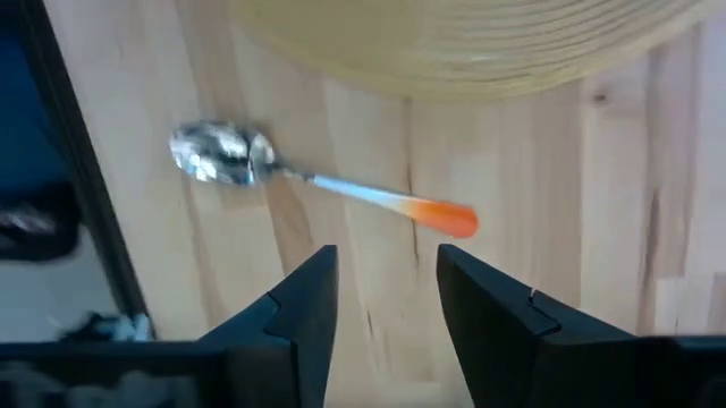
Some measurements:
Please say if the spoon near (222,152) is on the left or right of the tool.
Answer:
Compared with the jaws, the spoon near (222,152) is off to the left.
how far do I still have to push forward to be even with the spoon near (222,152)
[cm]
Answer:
The approach-axis offset between the TCP and the spoon near (222,152) is 9.8 centimetres.
